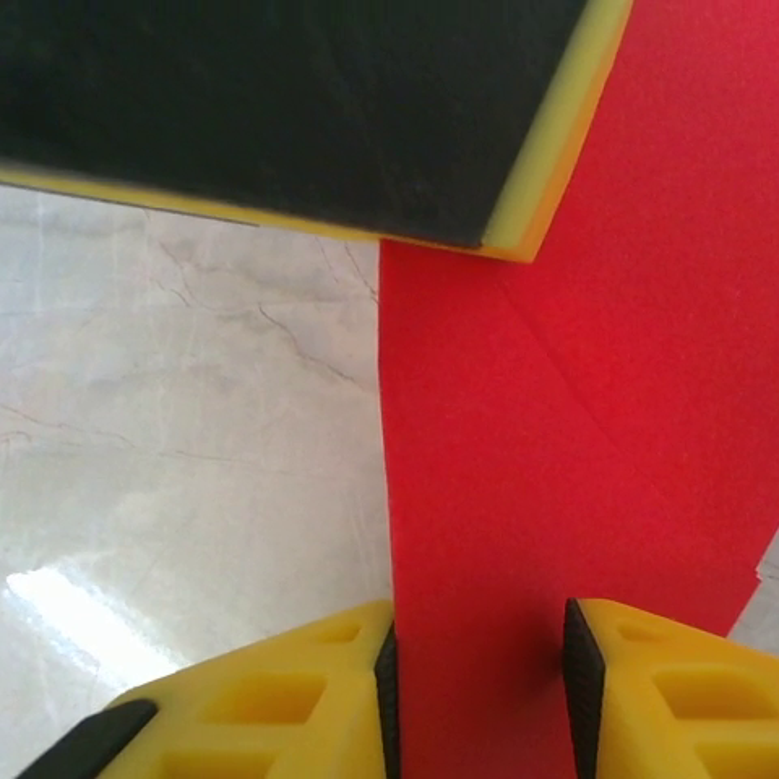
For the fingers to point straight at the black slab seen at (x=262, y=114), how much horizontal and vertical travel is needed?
13mm left and 71mm up.

